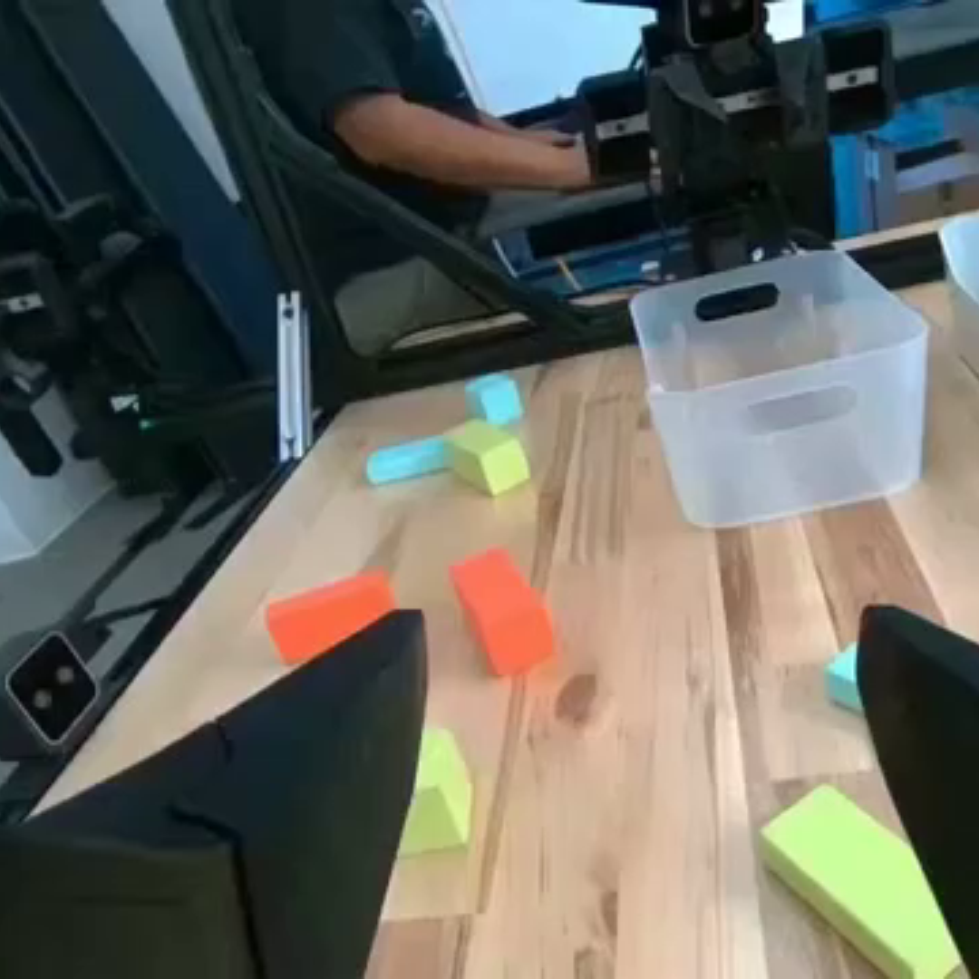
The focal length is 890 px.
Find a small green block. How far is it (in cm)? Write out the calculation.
Position in the image: (439, 814)
Edges: (432, 850), (454, 741)
Size in the image = √((454 - 432)² + (850 - 741)²) = 111 px
Actual size ≈ 3.9 cm
Depth = focal length × actual size / size in the image = 890 × 3.9 / 111 = 31.3 cm
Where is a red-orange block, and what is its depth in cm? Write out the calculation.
Position in the image: (319, 615)
Edges: (274, 637), (392, 597)
Size in the image = √((392 - 274)² + (637 - 597)²) = 125 px
Actual size ≈ 6.2 cm
Depth = focal length × actual size / size in the image = 890 × 6.2 / 125 = 44.1 cm
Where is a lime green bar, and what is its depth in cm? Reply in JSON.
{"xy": [838, 857], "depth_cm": 26.0}
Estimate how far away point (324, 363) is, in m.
0.791
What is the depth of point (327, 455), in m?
0.706
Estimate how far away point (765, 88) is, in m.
0.506
